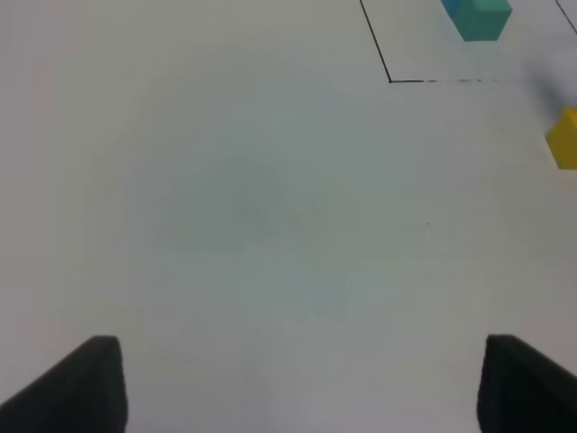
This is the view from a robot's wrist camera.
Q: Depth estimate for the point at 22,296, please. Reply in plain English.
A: 14.4 inches.
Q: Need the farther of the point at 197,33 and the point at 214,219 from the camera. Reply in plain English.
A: The point at 197,33 sits farther back.
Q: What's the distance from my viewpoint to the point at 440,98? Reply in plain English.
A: The camera is 20.4 inches from the point at 440,98.
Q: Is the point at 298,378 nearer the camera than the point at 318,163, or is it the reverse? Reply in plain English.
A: The closer one is the point at 298,378.
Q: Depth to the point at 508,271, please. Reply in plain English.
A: 16.0 inches or so.
